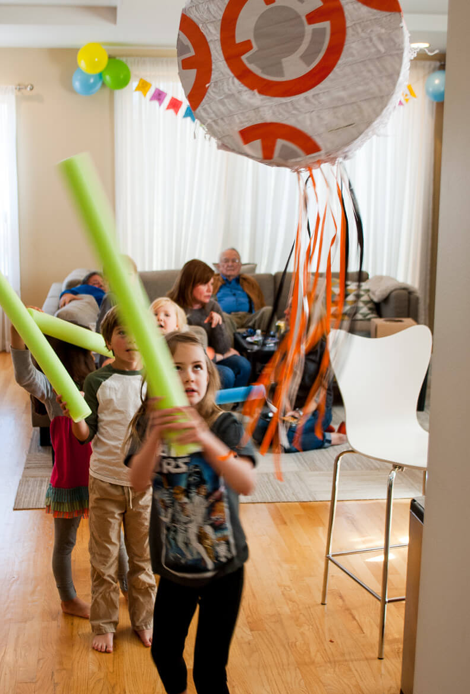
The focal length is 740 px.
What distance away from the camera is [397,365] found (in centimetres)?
252

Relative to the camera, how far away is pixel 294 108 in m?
0.59

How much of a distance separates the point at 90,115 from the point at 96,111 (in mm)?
60

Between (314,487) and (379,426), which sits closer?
(379,426)

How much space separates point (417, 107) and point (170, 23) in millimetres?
2368

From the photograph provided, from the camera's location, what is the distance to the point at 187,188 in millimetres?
6415

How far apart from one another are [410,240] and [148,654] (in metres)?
5.11

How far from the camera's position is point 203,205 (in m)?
6.47

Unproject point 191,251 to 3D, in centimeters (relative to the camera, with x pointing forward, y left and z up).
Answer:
(654, 38, 85)

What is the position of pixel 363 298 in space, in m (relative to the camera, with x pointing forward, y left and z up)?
(5.51, -0.95, 0.36)

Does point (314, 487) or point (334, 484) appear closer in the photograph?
point (334, 484)

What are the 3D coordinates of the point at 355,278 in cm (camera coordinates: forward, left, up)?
(68, -11, 6)

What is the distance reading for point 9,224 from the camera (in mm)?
6266

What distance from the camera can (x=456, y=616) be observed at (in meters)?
1.30

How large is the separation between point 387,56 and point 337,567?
95.7 inches

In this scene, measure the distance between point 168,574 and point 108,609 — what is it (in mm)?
842

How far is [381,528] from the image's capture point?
3.06 meters

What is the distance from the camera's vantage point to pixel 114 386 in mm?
2033

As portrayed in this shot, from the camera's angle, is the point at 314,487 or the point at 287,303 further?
the point at 314,487

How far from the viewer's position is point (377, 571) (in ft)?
8.96

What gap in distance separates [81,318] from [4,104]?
3.47 meters

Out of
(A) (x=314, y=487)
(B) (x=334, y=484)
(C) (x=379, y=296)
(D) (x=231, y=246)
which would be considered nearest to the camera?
(B) (x=334, y=484)

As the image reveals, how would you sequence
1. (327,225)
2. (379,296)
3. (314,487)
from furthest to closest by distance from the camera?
(379,296) → (314,487) → (327,225)
